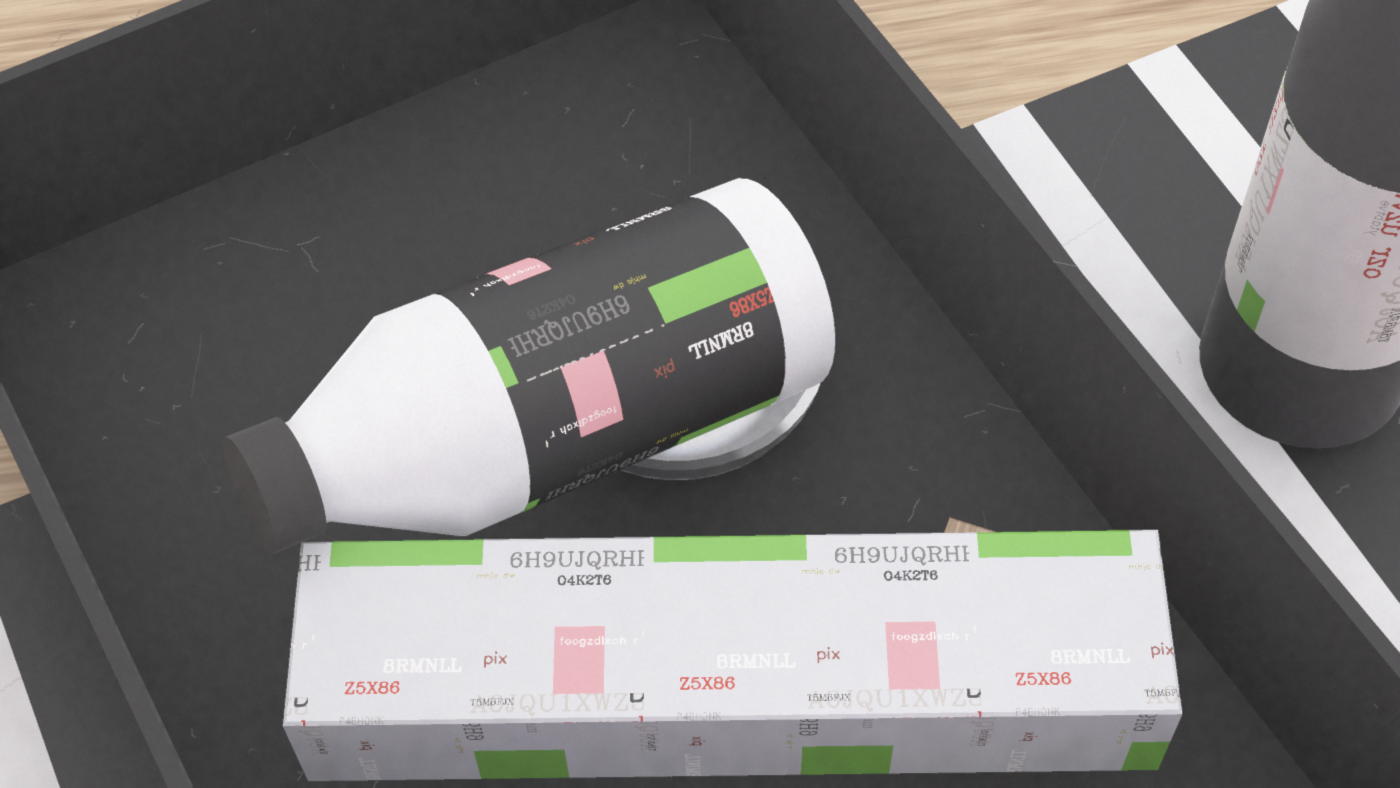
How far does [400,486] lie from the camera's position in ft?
1.68

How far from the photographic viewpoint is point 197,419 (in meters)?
0.63

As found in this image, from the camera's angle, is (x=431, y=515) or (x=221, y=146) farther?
(x=221, y=146)

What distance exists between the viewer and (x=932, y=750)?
1.673 feet

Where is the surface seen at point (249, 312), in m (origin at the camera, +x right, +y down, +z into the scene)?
(-0.134, -0.024, 0.647)

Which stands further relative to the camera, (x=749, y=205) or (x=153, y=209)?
(x=153, y=209)

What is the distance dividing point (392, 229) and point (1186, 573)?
0.850 ft

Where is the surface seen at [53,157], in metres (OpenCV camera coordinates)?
(-0.188, -0.069, 0.633)

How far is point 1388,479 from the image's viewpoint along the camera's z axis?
615mm

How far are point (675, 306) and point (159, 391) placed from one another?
184 mm

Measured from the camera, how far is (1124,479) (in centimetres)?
58.4

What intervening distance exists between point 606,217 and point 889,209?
3.43 inches

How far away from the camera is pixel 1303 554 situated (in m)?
0.52

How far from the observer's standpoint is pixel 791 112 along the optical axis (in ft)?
2.25

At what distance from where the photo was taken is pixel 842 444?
62.0 centimetres

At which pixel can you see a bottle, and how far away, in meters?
[548,374], 0.516 meters

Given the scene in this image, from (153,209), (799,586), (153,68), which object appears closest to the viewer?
(799,586)

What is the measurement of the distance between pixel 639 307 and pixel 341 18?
0.18 m
